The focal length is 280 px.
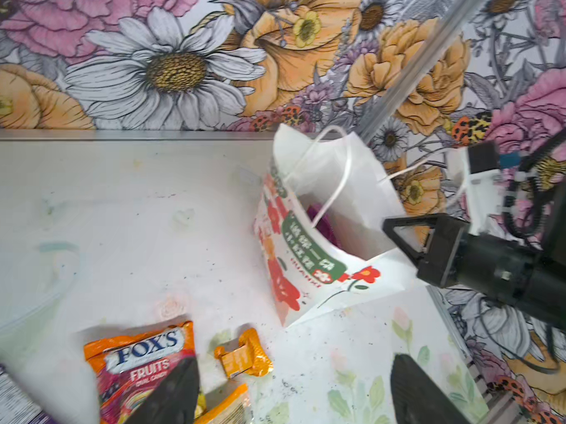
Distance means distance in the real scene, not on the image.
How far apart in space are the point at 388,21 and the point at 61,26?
1.906ft

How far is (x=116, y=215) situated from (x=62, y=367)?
216mm

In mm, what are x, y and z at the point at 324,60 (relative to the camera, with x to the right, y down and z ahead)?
(92, -313, 617)

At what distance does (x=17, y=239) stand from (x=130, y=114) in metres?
0.273

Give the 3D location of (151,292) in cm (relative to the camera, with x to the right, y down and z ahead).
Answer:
(-20.5, 11.8, 45.4)

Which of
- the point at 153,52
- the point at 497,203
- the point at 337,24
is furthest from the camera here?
the point at 337,24

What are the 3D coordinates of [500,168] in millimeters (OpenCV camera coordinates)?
(221, -42, 273)

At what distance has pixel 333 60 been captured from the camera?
0.626m

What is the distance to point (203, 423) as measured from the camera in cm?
37.0

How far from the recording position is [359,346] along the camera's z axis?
0.537 metres

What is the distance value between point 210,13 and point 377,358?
0.647m

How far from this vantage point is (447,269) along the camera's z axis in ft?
0.880

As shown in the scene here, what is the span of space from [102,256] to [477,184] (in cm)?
52.0

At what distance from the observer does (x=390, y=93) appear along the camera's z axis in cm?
77.6

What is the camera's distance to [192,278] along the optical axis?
48.6 cm

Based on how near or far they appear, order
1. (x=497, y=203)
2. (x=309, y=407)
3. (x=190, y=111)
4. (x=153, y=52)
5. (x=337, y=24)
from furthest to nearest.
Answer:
(x=190, y=111)
(x=337, y=24)
(x=153, y=52)
(x=309, y=407)
(x=497, y=203)

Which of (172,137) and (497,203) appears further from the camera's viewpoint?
(172,137)

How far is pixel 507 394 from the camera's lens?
2.022 feet

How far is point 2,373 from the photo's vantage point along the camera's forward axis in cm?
34.0

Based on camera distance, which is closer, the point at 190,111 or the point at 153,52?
the point at 153,52

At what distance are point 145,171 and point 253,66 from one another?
0.286 meters

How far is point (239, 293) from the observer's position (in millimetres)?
502

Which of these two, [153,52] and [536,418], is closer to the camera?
[153,52]
